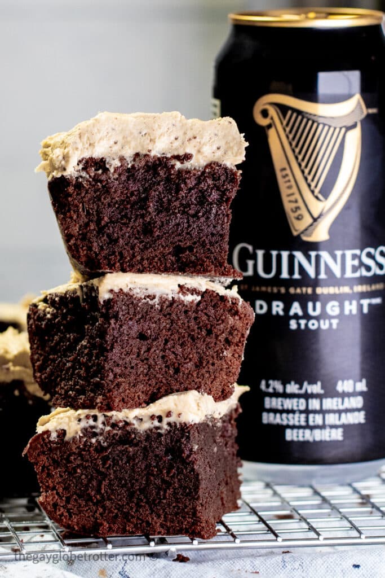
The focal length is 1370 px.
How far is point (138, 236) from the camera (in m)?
0.429
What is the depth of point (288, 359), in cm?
49.8
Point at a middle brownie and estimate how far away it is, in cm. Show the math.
Location: (137, 340)
Opposite edges: (31, 347), (248, 332)
Size in pixels = sqrt((248 - 31)**2 + (347 - 332)**2) = 218 px
Actual size ~ 6.9 cm
Distance from the camera = focal length * actual size / size in pixels = 1370 * 6.9 / 218 = 43.4 cm
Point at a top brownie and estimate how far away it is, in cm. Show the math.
Location: (146, 192)
Opposite edges: (49, 185), (231, 198)
Size in pixels = sqrt((231 - 49)**2 + (198 - 185)**2) = 182 px
Actual size ~ 5.7 cm
Distance from the camera = focal length * actual size / size in pixels = 1370 * 5.7 / 182 = 42.9 cm
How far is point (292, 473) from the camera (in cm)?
50.2
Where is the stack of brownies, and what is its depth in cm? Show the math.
Location: (141, 327)
Opposite edges: (136, 531), (147, 115)
Size in pixels = sqrt((147 - 136)**2 + (531 - 115)**2) = 416 px
Actual size ~ 13.3 cm
Distance from the camera = focal length * actual size / size in pixels = 1370 * 13.3 / 416 = 43.8 cm
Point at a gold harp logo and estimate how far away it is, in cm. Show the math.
Location: (312, 157)
Opposite edges: (306, 101), (320, 240)
Size in pixels = sqrt((320 - 306)**2 + (240 - 101)**2) = 140 px
Actual size ~ 4.9 cm
Distance from the camera = focal length * actual size / size in pixels = 1370 * 4.9 / 140 = 48.0 cm
